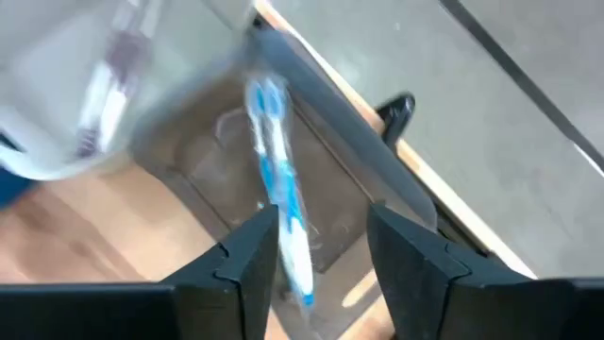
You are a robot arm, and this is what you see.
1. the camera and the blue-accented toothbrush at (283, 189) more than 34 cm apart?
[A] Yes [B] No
[B]
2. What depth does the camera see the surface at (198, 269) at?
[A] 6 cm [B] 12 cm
[A]
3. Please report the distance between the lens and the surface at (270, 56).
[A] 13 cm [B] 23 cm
[B]
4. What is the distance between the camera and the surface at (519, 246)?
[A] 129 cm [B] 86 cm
[A]
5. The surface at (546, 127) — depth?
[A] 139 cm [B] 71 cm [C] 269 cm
[A]
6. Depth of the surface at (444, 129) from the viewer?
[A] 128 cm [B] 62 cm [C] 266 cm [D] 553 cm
[A]
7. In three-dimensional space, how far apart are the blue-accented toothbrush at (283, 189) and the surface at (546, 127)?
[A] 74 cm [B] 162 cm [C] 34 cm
[B]
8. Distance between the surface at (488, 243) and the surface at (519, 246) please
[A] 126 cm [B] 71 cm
[A]
